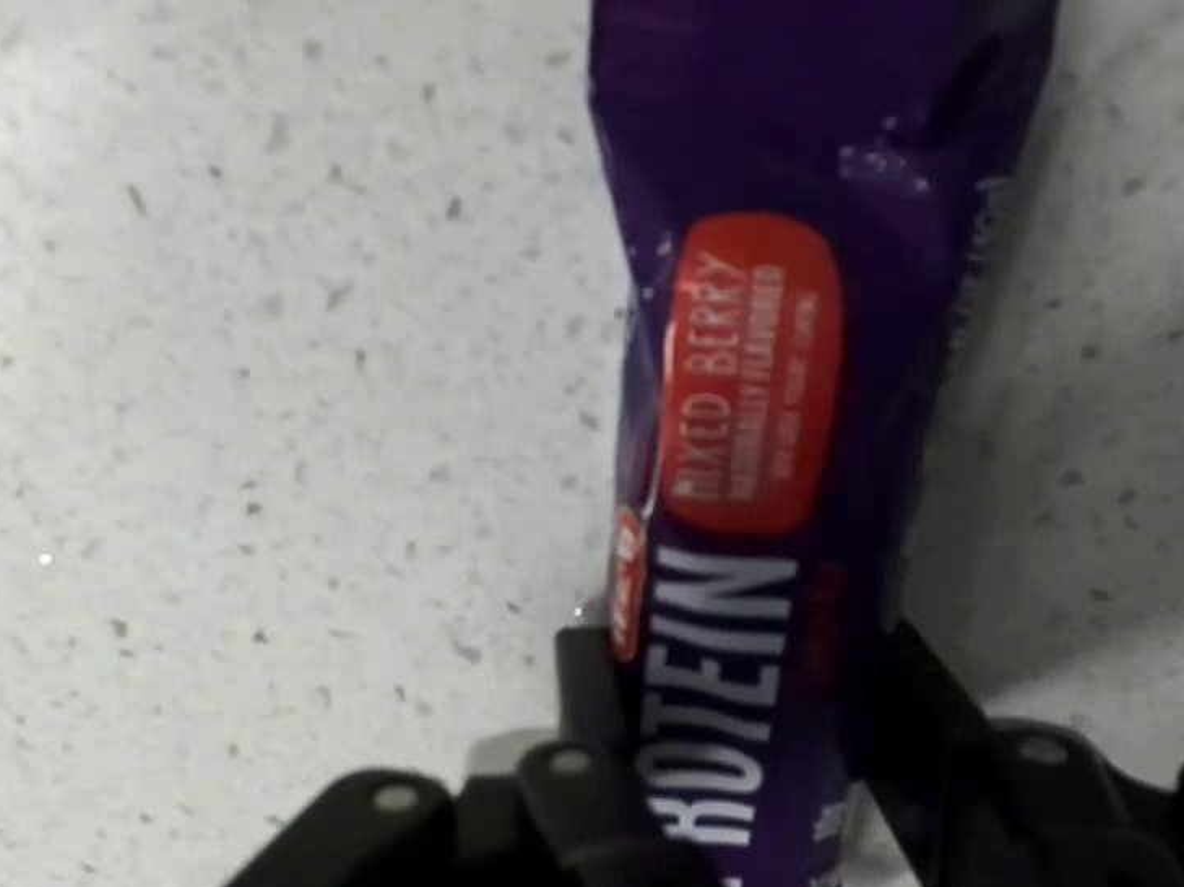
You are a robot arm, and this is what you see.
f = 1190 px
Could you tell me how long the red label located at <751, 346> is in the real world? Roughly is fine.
Around 4 centimeters.
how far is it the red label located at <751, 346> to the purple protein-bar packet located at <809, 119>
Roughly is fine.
Around 2 centimeters.
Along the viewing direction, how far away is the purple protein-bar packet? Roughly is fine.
Around 12 centimeters.
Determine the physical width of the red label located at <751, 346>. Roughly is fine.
Around 2 centimeters.
